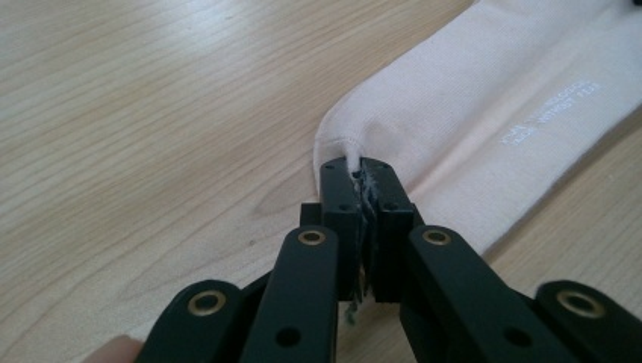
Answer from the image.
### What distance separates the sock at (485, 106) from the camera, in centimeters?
About 12.5 cm.

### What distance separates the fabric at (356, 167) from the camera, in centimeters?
About 10.4 cm.

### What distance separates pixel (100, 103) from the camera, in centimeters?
About 13.7 cm.

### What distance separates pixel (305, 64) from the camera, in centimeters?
About 14.6 cm.

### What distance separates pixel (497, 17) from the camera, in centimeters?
About 15.4 cm.

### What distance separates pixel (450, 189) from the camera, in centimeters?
About 10.6 cm.

